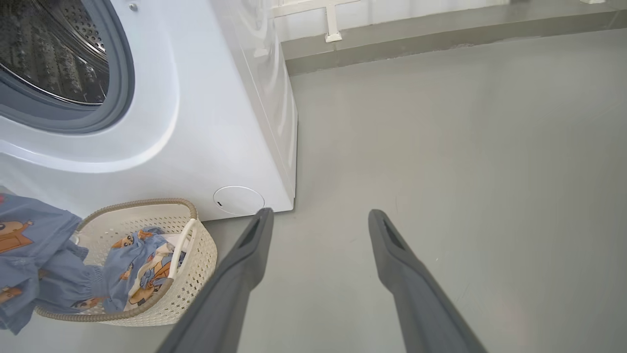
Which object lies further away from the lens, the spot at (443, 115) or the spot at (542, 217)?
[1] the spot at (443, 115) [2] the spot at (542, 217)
[1] the spot at (443, 115)
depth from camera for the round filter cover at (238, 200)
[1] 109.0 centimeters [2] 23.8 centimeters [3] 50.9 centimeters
[3] 50.9 centimeters
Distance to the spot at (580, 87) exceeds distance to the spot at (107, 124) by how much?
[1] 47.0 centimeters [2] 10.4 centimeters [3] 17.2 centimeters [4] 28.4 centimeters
[4] 28.4 centimeters
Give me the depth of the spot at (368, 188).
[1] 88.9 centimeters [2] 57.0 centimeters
[2] 57.0 centimeters
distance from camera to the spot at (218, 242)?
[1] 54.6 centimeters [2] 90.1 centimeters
[1] 54.6 centimeters
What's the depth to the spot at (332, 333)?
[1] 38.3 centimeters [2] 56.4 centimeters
[1] 38.3 centimeters
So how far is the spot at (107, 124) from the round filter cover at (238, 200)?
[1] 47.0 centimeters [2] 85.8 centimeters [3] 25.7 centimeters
[3] 25.7 centimeters
